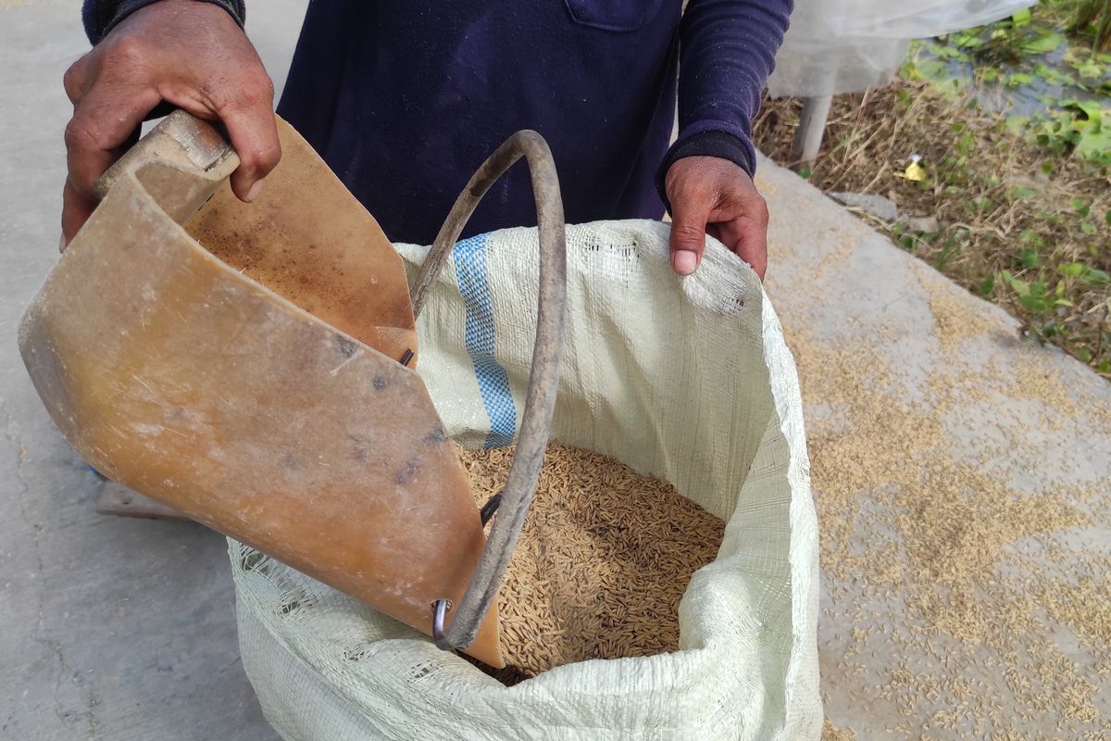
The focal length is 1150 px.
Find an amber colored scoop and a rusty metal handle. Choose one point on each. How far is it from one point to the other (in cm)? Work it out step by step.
Amber colored scoop: pixel (259, 370), depth: about 59.7 cm
Rusty metal handle: pixel (535, 374), depth: about 63.4 cm
Offset across the image: about 14.3 cm
Depth offset = 63.4 - 59.7 = 3.7 cm
Total distance = sqrt(offset across the image^2 + depth offset^2) = sqrt(14.3^2 + 3.7^2) = 14.8 cm
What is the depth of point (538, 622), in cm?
88.7
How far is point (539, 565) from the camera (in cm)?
94.6
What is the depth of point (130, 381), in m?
0.596
